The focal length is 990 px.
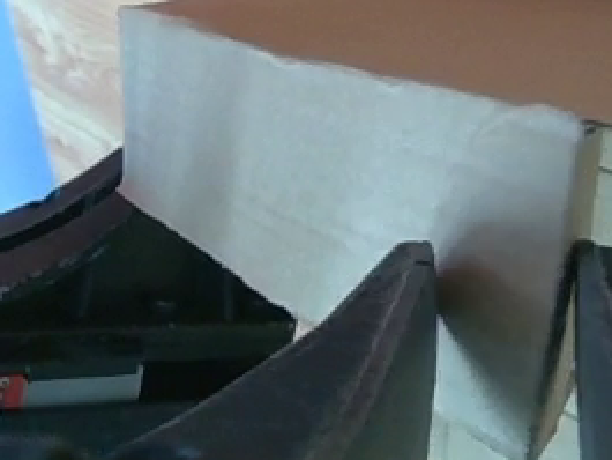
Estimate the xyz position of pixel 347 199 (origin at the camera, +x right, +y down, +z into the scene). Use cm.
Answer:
(0.8, -0.5, 17.1)

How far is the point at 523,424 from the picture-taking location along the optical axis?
136mm

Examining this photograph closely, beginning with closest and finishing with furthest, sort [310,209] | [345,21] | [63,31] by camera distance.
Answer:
[310,209]
[345,21]
[63,31]

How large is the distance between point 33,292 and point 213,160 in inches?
2.45

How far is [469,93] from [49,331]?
0.149 metres

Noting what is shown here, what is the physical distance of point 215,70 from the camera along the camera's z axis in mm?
215

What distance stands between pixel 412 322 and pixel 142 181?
0.519 ft

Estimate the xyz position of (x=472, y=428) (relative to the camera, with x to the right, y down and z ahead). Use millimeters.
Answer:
(24, 29, 145)

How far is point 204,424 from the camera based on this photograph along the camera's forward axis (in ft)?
0.273

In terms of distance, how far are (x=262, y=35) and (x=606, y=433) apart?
136mm

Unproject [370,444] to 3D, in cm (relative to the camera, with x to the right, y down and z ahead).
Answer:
(0.6, 1.8, 8.6)

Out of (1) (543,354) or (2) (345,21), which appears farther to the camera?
(2) (345,21)

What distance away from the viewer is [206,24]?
0.739 feet

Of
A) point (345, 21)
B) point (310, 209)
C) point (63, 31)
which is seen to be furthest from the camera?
point (63, 31)

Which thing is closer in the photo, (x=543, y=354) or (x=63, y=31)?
(x=543, y=354)

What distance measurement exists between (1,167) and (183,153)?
2.094ft

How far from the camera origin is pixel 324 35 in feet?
0.644

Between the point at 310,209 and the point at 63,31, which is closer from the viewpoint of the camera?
the point at 310,209

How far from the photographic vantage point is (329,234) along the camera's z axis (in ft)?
0.582

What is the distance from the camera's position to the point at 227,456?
73 mm

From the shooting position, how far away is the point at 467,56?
0.164m

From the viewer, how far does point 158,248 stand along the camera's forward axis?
274 millimetres
